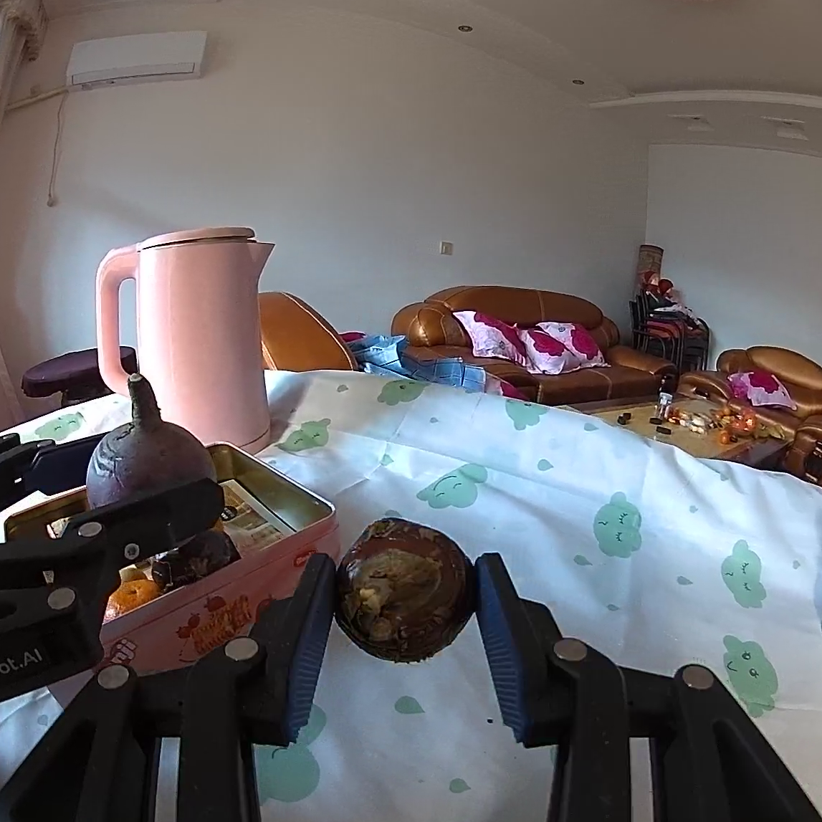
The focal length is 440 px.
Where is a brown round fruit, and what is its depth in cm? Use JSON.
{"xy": [405, 590], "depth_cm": 10.5}
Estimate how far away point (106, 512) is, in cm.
10.1
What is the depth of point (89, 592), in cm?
7.9
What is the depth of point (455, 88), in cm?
232.3
